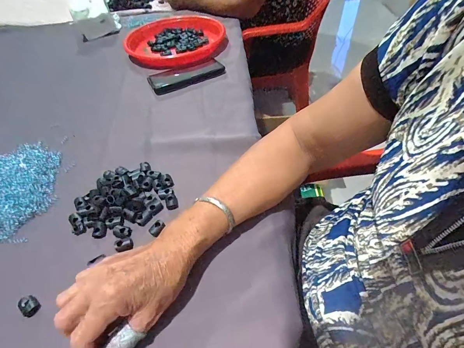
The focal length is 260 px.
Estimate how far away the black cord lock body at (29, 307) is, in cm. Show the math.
Edges: (22, 297), (34, 314)
Real size ≈ 2.3 cm
Size in the image = sqrt((34 - 22)^2 + (314 - 297)^2) = 21 px
Depth = focal length * real size / size in the image = 260 * 2.3 / 21 = 28.5 cm
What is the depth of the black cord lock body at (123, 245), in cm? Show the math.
Edges: (114, 247), (133, 242)
Real size ≈ 2.4 cm
Size in the image = sqrt((133 - 114)^2 + (247 - 242)^2) = 20 px
Depth = focal length * real size / size in the image = 260 * 2.4 / 20 = 31.2 cm
